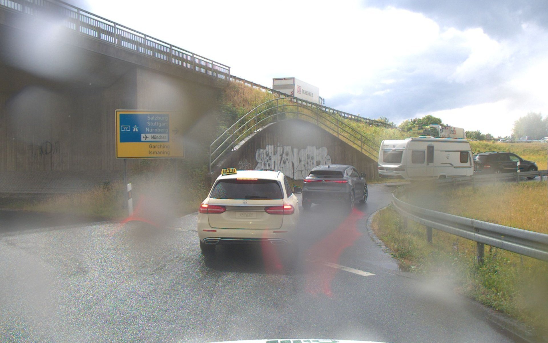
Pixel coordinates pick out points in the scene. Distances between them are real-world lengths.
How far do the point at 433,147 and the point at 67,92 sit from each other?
2022 cm

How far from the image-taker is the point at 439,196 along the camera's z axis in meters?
19.8

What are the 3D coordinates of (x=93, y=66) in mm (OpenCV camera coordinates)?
(-8449, -4441, 21011)

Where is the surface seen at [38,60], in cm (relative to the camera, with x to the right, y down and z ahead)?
(-980, -421, 1880)

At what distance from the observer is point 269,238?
295 inches

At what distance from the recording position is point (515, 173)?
82.2 feet

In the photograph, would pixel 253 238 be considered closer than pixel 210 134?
Yes

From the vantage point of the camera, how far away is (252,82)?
3629cm

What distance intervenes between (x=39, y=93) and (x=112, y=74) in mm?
5679

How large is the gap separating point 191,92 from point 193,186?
8.18 metres

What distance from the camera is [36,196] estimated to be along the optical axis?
23055 mm

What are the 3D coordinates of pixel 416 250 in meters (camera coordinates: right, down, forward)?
(2.48, 1.40, 8.31)

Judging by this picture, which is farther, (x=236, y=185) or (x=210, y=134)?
(x=210, y=134)

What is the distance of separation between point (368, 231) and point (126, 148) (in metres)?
10.6

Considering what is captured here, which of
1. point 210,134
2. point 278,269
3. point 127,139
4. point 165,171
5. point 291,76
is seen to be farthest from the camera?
point 291,76

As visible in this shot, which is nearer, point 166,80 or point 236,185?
point 236,185

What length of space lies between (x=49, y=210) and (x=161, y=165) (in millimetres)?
6168

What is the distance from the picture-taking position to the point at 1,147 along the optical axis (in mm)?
26230

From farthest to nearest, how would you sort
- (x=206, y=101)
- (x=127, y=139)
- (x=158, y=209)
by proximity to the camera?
(x=206, y=101) > (x=127, y=139) > (x=158, y=209)

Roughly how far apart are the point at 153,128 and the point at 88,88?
8.22 metres

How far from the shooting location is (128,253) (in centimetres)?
831

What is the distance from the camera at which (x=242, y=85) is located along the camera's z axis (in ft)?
100

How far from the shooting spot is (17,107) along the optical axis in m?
25.8
